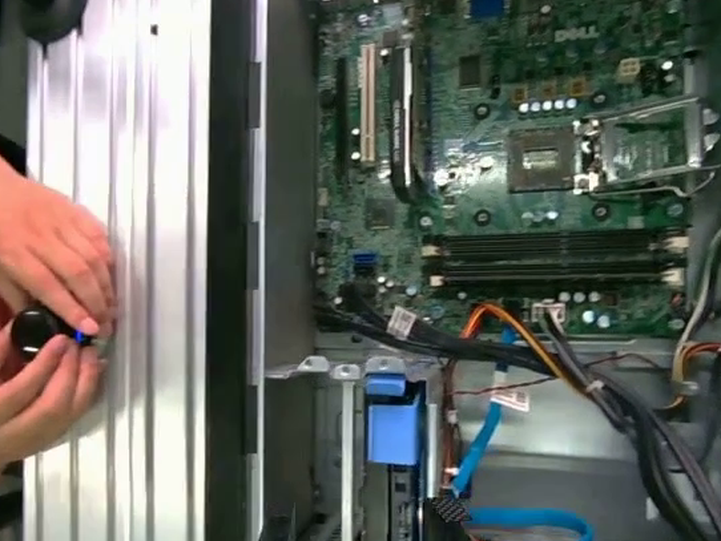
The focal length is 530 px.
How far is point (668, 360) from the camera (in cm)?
33.6
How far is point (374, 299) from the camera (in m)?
0.381
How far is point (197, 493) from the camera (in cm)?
44.3
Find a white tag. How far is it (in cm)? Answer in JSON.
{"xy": [401, 324], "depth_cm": 31.0}
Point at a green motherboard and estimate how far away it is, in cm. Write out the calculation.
Position in the image: (510, 157)
Edges: (319, 164), (699, 164)
Size in the image = 699 - 319 = 380 px
Actual size ≈ 24.4 cm
Distance = focal length * actual size / size in the image = 530 * 24.4 / 380 = 34.0 cm
